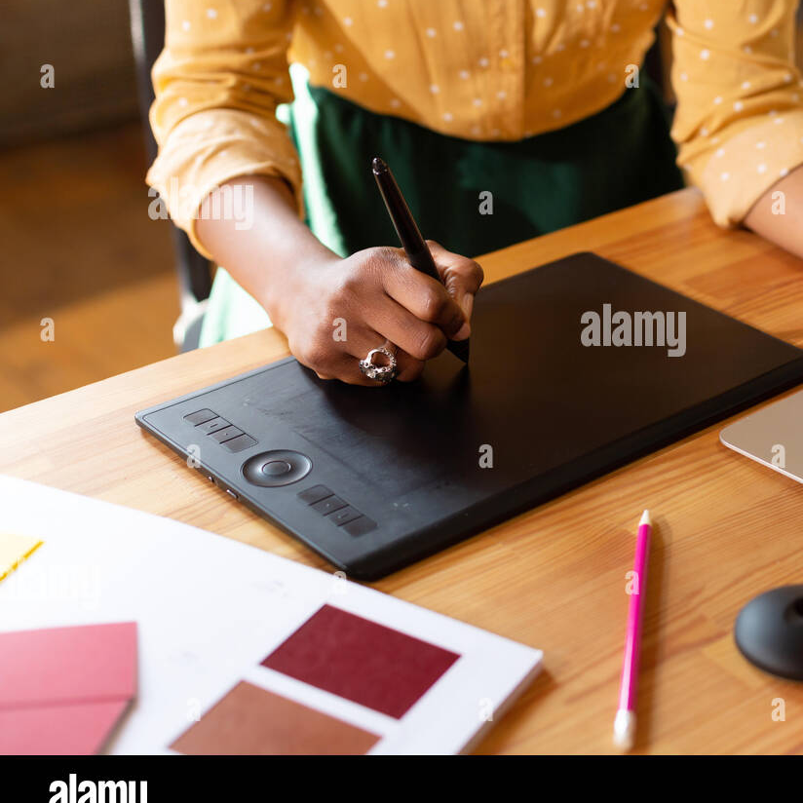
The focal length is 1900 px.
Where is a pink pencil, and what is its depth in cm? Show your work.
Pixel: (631, 642)
Edge pixels: (624, 751), (646, 510)
Apparent size = √((646 − 624)² + (751 − 510)²) = 242 px
Real size ≈ 13.2 cm
Depth = focal length × real size ÷ apparent size = 1900 × 13.2 ÷ 242 = 103.6 cm
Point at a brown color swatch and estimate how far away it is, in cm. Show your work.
Pixel: (270, 727)
Edge pixels: (189, 727), (376, 737)
Apparent size = √((376 − 189)² + (737 − 727)²) = 187 px
Real size ≈ 9.9 cm
Depth = focal length × real size ÷ apparent size = 1900 × 9.9 ÷ 187 = 100.6 cm
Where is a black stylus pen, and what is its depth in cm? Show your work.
Pixel: (410, 238)
Edge pixels: (375, 156), (467, 360)
Apparent size = √((467 − 375)² + (360 − 156)²) = 224 px
Real size ≈ 15.0 cm
Depth = focal length × real size ÷ apparent size = 1900 × 15.0 ÷ 224 = 127.2 cm
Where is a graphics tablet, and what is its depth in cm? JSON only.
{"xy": [480, 420], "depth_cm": 124.4}
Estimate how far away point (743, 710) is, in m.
1.030
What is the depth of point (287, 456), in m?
1.204
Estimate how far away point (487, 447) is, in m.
1.213
